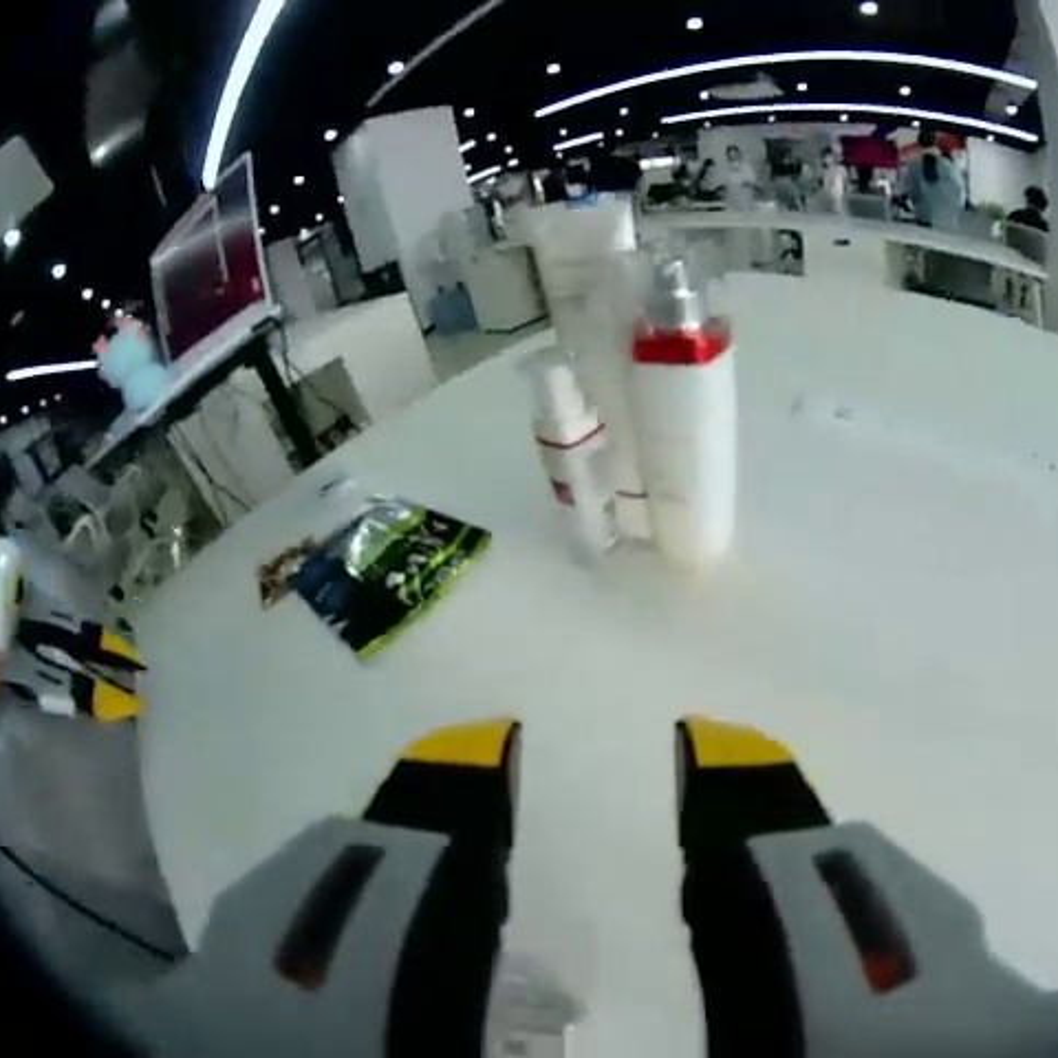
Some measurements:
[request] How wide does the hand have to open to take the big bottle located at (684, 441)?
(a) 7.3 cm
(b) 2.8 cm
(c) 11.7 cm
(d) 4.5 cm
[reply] (d)
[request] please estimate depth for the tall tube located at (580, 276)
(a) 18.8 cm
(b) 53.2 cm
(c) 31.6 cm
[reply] (a)
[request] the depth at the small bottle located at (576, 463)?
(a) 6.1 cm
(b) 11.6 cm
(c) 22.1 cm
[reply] (c)
